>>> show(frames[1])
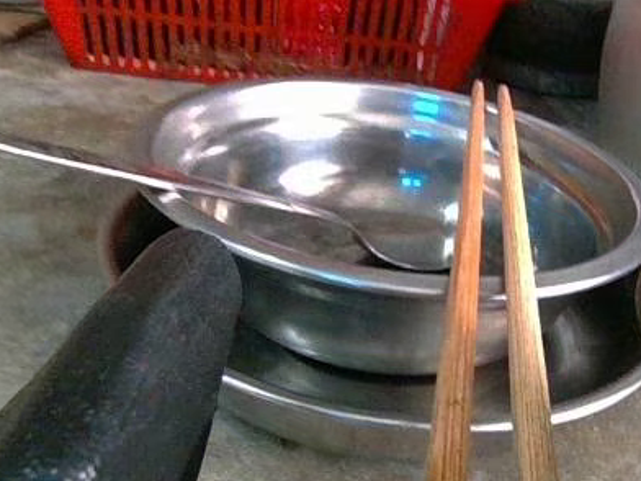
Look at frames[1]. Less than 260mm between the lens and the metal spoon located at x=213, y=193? yep
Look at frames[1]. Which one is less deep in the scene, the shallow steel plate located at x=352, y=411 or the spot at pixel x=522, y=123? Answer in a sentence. Comparing how far the shallow steel plate located at x=352, y=411 and the spot at pixel x=522, y=123 are from the camera, the nearer is the shallow steel plate located at x=352, y=411.
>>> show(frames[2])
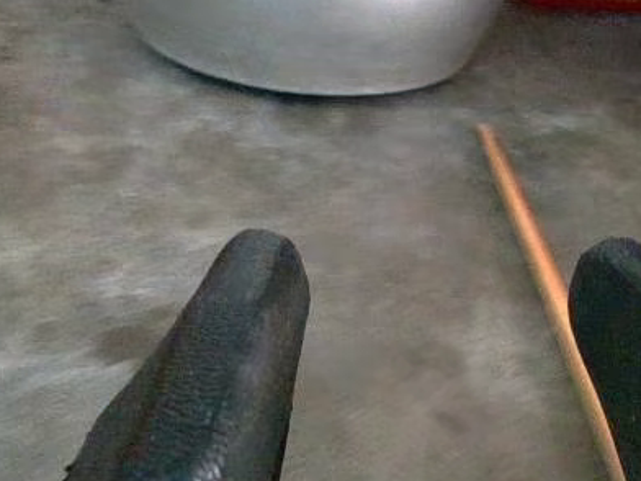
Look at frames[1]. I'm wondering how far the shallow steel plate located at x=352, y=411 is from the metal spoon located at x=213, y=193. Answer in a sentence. As the crow flies, the metal spoon located at x=213, y=193 to the shallow steel plate located at x=352, y=411 is 74mm.
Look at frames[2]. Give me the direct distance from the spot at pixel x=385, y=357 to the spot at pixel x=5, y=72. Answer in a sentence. Going straight from the spot at pixel x=385, y=357 to the spot at pixel x=5, y=72 covers 227mm.
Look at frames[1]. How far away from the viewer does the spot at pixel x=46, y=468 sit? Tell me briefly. The depth at the spot at pixel x=46, y=468 is 57mm.
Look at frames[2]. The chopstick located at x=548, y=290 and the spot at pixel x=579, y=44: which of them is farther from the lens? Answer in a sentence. Between the chopstick located at x=548, y=290 and the spot at pixel x=579, y=44, the greater distance from the camera belongs to the spot at pixel x=579, y=44.
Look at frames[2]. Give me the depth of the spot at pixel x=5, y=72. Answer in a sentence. Along the camera's viewing axis, the spot at pixel x=5, y=72 is 308mm out.
